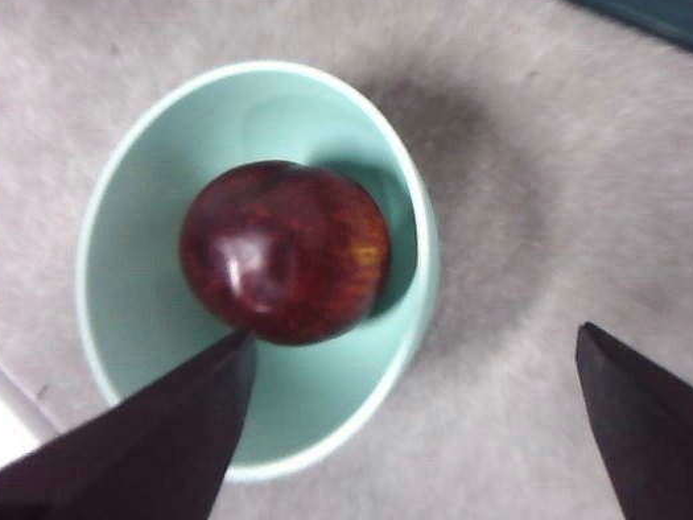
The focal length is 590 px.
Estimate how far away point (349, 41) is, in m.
0.238
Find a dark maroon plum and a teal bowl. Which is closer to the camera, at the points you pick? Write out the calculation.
Dark maroon plum: pixel (285, 246), depth ~ 16.7 cm
Teal bowl: pixel (247, 111), depth ~ 20.6 cm
Compare the depths: 16.7 < 20.6
Closer: dark maroon plum
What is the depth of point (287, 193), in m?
0.175
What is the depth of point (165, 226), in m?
0.216
